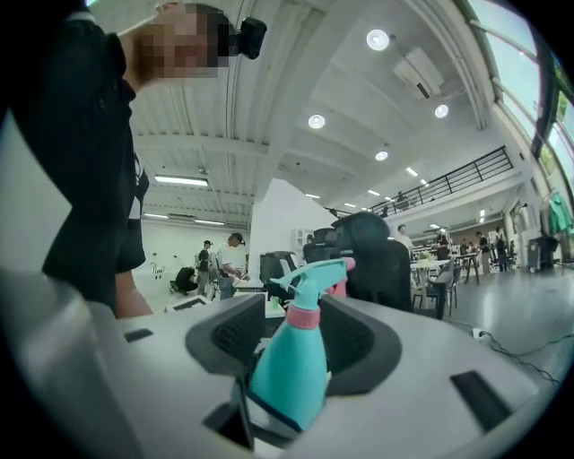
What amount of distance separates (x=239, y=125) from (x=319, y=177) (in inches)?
204.93

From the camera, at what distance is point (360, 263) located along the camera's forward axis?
612 millimetres

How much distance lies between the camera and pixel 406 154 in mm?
4263

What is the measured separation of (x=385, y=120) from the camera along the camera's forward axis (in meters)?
3.309

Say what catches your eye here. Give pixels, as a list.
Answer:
- pink collar [303, 316]

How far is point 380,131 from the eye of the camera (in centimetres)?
377.8

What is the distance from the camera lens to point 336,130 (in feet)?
13.478

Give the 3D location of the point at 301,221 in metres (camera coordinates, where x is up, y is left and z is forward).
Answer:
(0.198, -0.316, 4.138)

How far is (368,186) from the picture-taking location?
582.0cm

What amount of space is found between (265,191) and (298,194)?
1.694 metres

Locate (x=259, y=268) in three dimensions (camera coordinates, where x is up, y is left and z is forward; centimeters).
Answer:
(-91.7, 72.5, 296.6)

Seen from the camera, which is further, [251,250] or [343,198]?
[343,198]

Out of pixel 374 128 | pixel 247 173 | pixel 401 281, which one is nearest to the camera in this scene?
pixel 401 281

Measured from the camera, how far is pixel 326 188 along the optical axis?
21.873 ft

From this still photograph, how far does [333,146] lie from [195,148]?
15.771 ft

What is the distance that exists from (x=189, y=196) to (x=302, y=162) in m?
4.467

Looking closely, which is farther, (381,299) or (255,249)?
(255,249)

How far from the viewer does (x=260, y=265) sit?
281.5 cm
